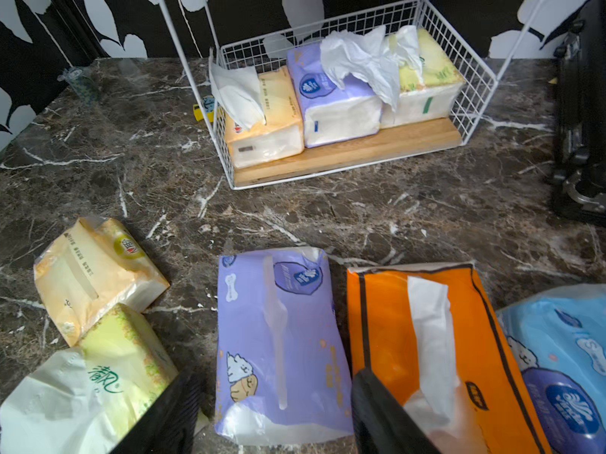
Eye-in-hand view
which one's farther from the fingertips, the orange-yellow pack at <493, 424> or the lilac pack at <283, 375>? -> the orange-yellow pack
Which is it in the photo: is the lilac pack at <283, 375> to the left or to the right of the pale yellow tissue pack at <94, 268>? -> right
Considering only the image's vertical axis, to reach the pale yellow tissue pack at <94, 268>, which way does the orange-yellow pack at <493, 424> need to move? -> up
